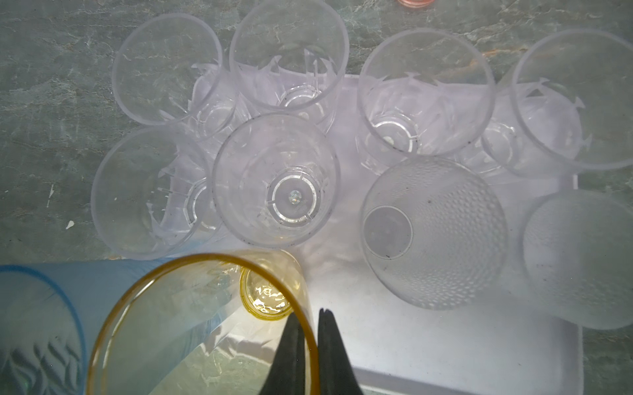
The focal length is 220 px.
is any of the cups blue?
yes, there's a blue one at the left edge.
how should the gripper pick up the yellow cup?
grip it gently by the rim
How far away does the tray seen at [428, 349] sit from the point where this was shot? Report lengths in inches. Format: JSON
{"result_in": 7.8}
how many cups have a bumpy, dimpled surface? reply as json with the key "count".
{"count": 2}
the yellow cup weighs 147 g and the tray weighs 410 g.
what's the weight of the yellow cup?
147 g
